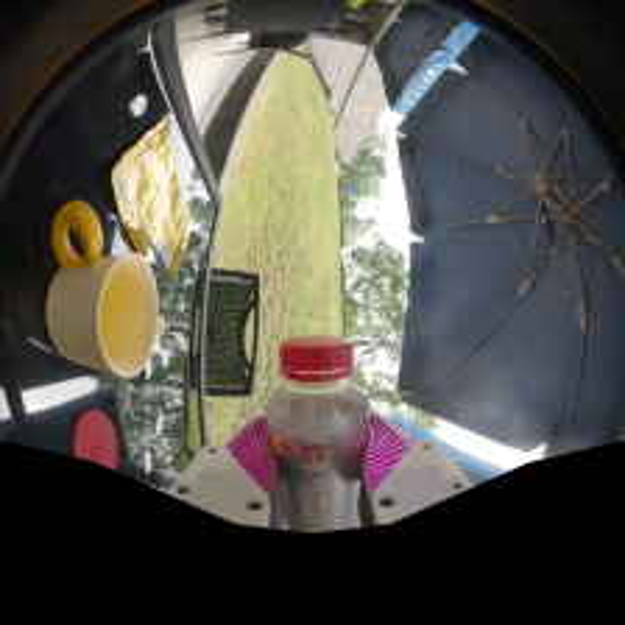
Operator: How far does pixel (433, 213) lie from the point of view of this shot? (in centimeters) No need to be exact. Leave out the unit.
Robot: 172
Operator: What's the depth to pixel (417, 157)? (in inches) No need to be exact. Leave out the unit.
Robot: 72
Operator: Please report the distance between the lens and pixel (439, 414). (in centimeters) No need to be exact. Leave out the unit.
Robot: 134
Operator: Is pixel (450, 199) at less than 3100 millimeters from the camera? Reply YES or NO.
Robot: YES.
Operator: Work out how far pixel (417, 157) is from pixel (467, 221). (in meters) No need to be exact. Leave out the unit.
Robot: 0.92
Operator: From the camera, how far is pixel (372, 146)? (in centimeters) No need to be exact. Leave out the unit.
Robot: 492
